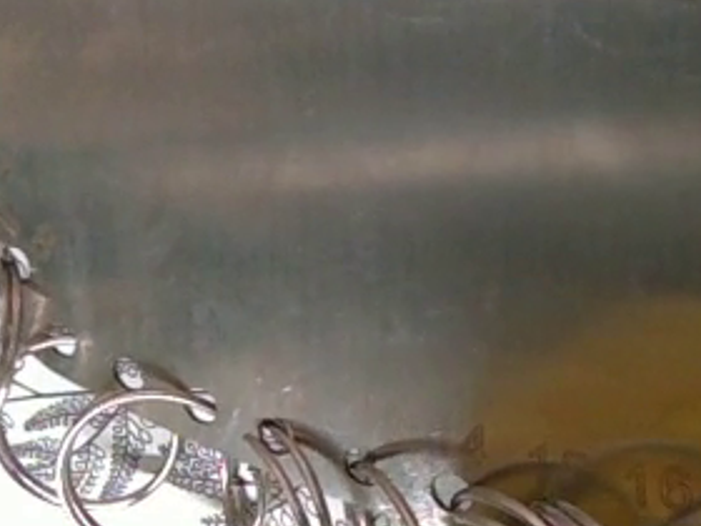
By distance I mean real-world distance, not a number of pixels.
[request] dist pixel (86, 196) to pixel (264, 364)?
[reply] about 28 millimeters
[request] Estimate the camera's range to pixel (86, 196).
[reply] about 112 millimeters
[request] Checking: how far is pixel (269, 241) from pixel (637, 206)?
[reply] about 38 millimeters
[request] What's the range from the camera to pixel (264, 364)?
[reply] about 106 millimeters
